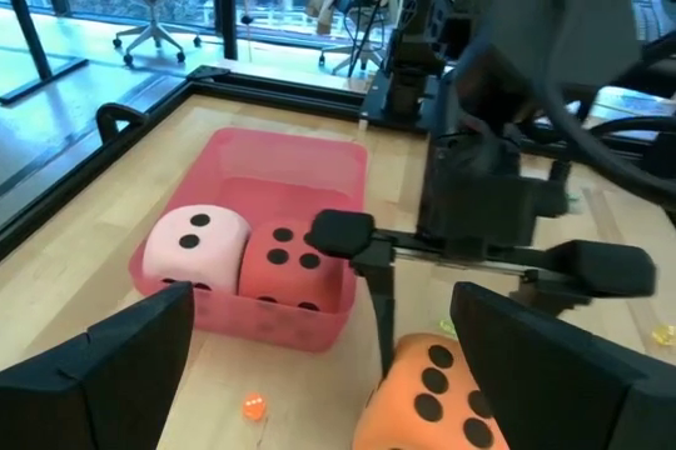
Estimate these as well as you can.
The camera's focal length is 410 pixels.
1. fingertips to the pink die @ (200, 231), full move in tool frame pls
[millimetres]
left: 77 millimetres, then down: 61 millimetres, then forward: 217 millimetres
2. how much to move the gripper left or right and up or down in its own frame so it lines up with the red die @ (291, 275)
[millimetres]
left: 4 millimetres, then down: 83 millimetres
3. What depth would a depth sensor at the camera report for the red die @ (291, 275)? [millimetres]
approx. 308 millimetres
